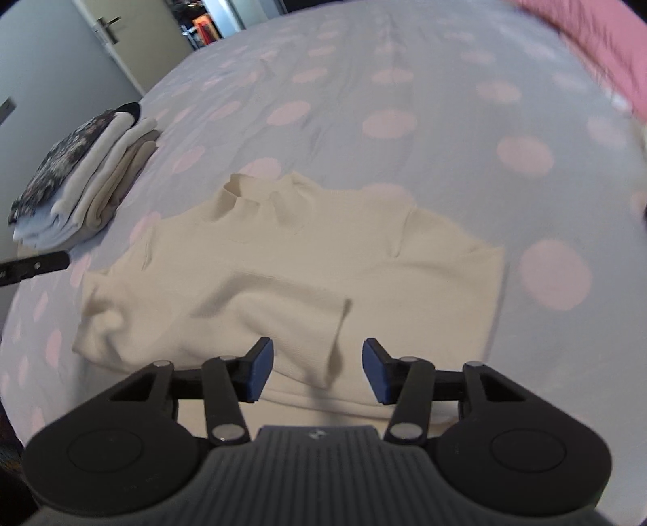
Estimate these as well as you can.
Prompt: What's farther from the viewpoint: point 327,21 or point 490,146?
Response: point 327,21

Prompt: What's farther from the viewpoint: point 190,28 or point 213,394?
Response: point 190,28

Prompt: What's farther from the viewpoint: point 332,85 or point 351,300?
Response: point 332,85

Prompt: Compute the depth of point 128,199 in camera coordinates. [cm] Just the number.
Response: 46.4

